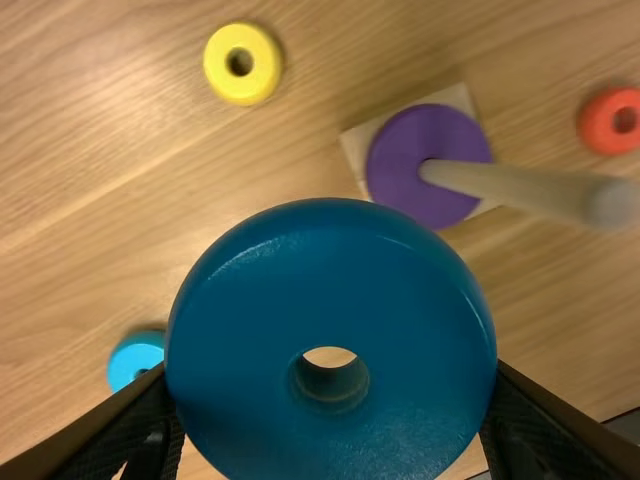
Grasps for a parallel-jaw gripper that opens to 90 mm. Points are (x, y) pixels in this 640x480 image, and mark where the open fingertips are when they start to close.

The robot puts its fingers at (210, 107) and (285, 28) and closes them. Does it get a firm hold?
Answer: Yes

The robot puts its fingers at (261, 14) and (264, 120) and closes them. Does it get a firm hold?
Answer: Yes

